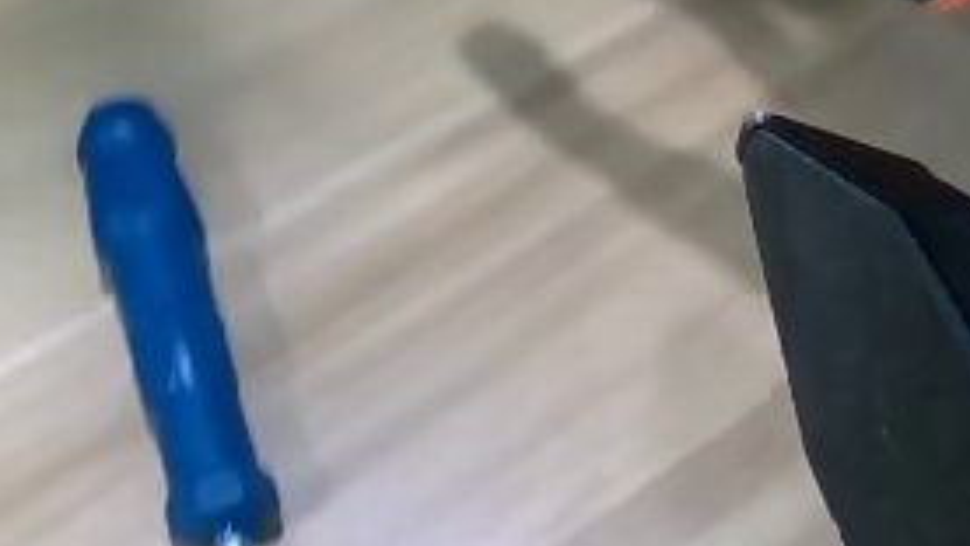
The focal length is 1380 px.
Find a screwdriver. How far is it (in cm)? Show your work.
Pixel: (148, 229)
Edges: (144, 410), (236, 387)
Size in pixels = √((236 - 144)² + (410 - 387)²) = 95 px
Real size ≈ 1.6 cm
Depth = focal length · real size / size in pixels = 1380 · 1.6 / 95 = 23.2 cm
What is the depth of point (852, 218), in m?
0.107
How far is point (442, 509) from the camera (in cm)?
23.4
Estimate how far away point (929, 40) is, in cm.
30.3
